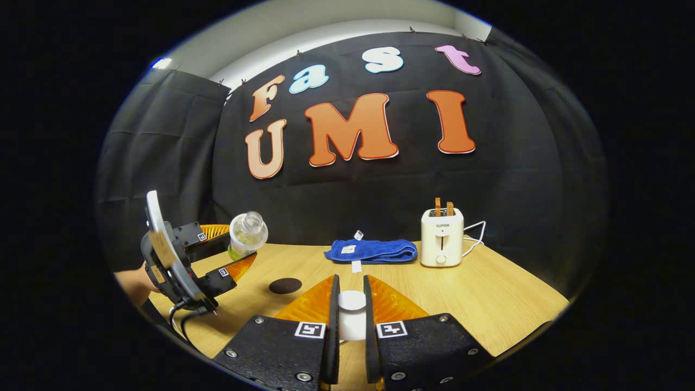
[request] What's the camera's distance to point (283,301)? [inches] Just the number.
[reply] 12.9
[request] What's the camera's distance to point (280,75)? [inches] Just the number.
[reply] 29.3
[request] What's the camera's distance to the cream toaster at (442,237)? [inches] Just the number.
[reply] 15.7
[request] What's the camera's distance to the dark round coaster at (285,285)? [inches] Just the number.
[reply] 16.1
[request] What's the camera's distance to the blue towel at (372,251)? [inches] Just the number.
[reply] 22.7
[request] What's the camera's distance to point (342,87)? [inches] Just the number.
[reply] 25.0
